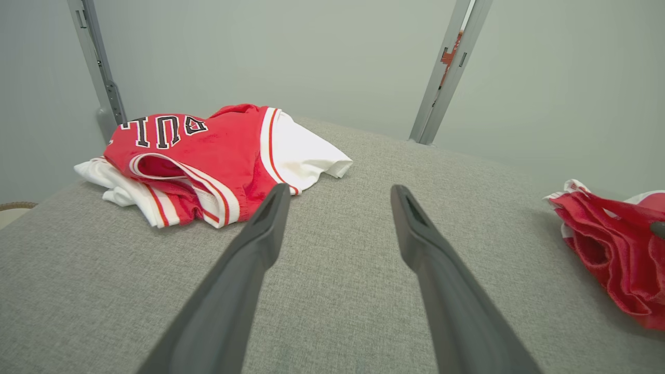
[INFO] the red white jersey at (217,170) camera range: 24.5 centimeters
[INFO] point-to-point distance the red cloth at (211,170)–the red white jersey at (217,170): 0.6 centimeters
